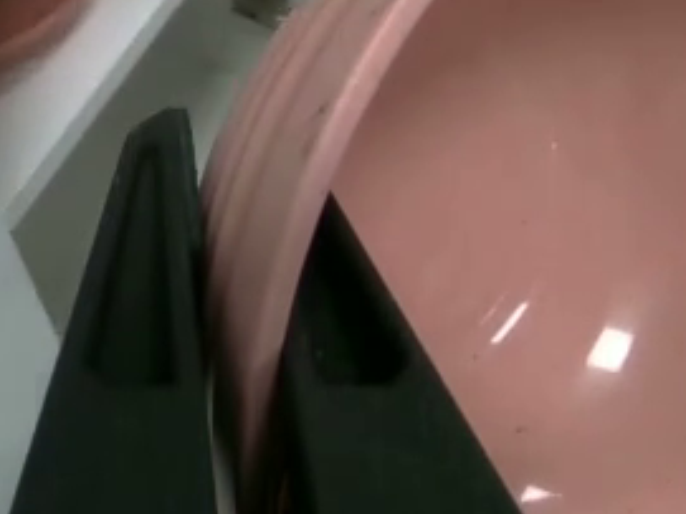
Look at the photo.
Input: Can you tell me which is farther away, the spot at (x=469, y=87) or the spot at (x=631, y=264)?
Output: spot at (x=631, y=264)
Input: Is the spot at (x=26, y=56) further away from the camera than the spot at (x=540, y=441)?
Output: Yep.
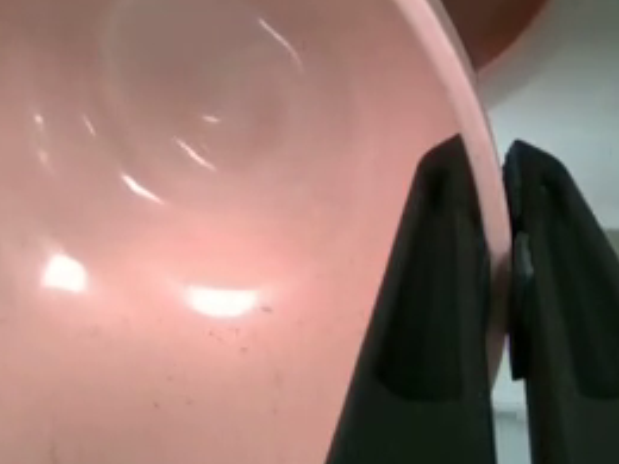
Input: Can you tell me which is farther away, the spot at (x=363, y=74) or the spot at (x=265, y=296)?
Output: spot at (x=265, y=296)
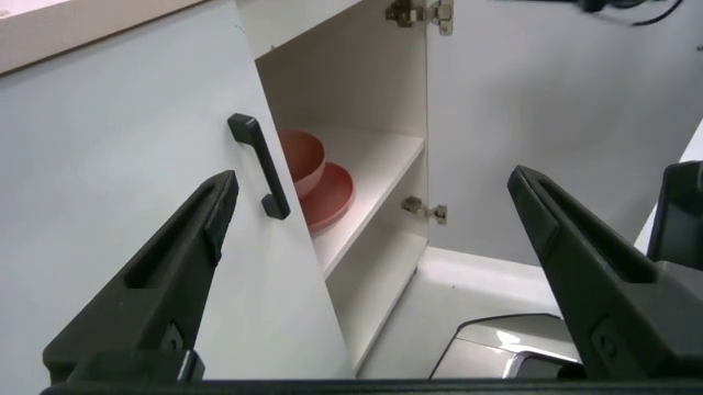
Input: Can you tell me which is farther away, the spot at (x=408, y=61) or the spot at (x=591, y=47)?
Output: spot at (x=408, y=61)
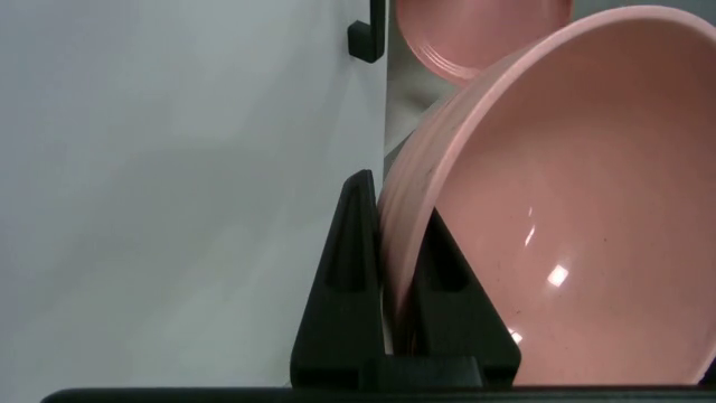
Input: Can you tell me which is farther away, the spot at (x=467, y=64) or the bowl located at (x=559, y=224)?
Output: spot at (x=467, y=64)
